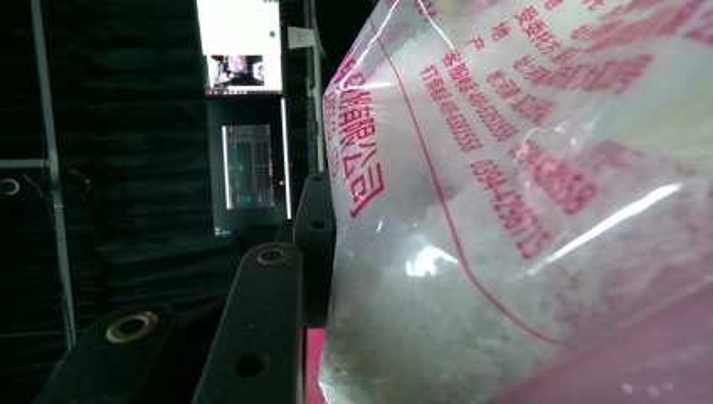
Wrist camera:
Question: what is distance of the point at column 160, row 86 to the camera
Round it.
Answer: ~182cm

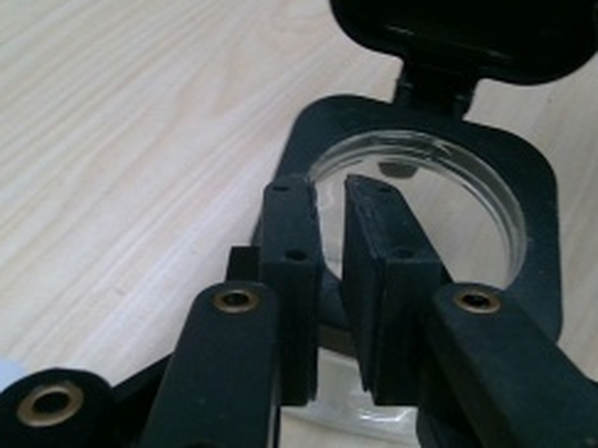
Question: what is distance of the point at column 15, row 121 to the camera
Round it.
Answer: ~25cm

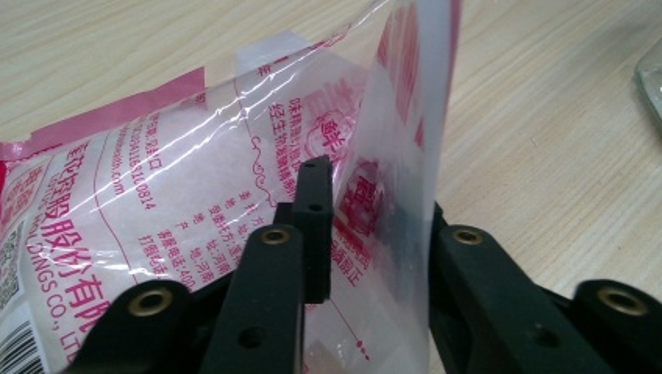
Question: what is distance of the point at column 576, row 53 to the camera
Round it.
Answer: ~18cm

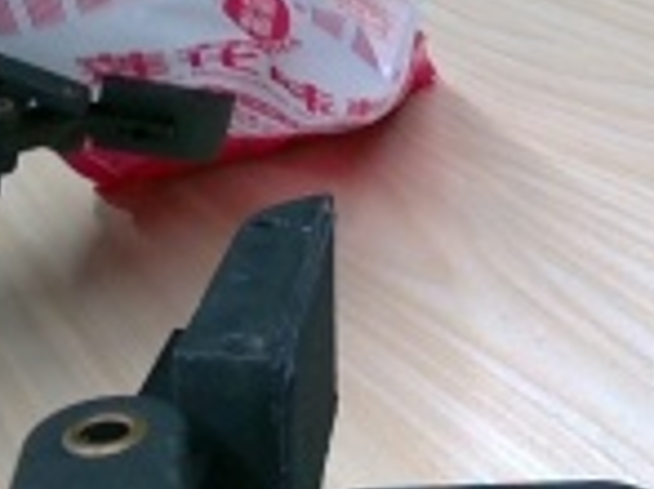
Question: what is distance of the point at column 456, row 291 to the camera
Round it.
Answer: ~33cm

